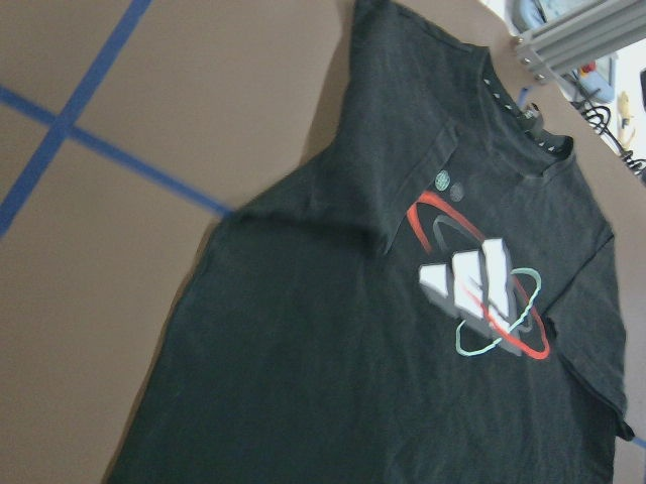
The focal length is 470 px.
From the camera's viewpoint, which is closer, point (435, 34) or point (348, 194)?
point (348, 194)

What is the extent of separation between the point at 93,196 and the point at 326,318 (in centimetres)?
18.9

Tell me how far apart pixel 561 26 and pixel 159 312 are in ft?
1.760

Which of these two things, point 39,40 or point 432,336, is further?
point 432,336

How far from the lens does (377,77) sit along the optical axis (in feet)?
1.400

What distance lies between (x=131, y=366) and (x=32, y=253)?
0.290 feet

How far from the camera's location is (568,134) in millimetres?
646

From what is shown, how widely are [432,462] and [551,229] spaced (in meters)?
0.326

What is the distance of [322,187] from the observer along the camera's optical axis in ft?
1.253

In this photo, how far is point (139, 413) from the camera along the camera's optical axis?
29.0 cm

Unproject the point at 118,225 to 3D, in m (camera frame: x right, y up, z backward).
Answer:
(-0.130, 0.012, -0.299)

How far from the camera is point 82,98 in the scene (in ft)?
0.973

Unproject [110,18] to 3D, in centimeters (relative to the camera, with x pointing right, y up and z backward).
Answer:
(-14.3, 15.2, -31.4)

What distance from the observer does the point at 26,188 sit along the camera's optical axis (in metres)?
0.272

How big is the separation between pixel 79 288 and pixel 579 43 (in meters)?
0.577

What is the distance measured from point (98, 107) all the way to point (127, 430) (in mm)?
204

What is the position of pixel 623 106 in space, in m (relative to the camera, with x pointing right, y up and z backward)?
(0.641, 0.297, -1.000)

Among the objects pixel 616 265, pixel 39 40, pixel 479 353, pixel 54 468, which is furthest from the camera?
pixel 616 265

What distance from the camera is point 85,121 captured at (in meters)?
0.296

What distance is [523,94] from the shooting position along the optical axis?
0.591 metres

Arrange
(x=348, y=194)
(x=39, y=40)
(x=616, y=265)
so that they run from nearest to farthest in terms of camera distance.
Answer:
(x=39, y=40) → (x=348, y=194) → (x=616, y=265)

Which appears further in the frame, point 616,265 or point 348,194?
point 616,265

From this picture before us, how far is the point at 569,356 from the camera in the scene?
550 mm
